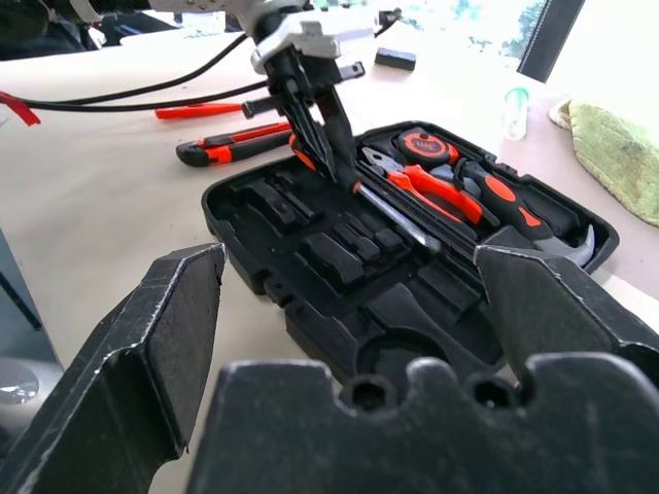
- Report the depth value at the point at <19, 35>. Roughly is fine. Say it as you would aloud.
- Two hundred seventy millimetres
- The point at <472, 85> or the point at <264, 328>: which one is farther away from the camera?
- The point at <472, 85>
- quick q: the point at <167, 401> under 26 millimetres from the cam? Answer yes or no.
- No
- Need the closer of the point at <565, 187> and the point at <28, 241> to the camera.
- The point at <28, 241>
